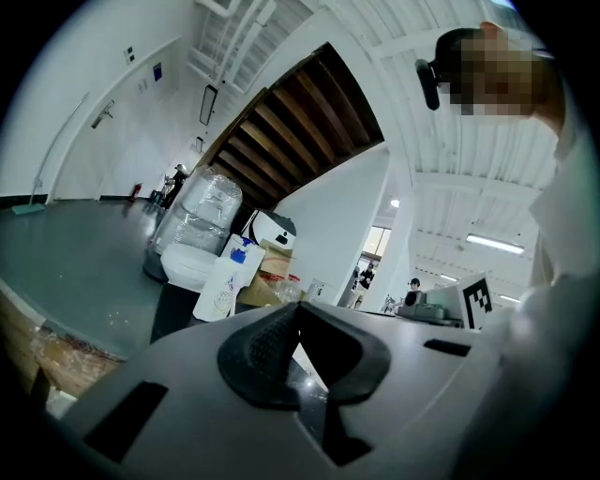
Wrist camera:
**Report the point-to-point distance between the spot at [280, 126] and the spot at [370, 143]. Answer in feet. Leave out the unit.**
3.7

**For this photo, is the spot at [280, 126] or the spot at [387, 255] closer to the camera?**
spot at [280, 126]

**Give the depth of the spot at [259, 283] relative to the camera. Answer in feet. Leave out the unit.**
3.4

**At what distance from the camera does the spot at [370, 143] appear? Answer in feet. Leave out the unit.**
4.8

**Estimate the distance from the camera to the spot at [316, 227]. Answer in feet. Leave out the unit.**
5.6

**Which is further off, the spot at [298, 234] or the spot at [184, 262]?**
spot at [298, 234]

**Between the spot at [387, 255] and the spot at [316, 227], what's the distance? Answer in feet. Leave out the unit.**
3.7

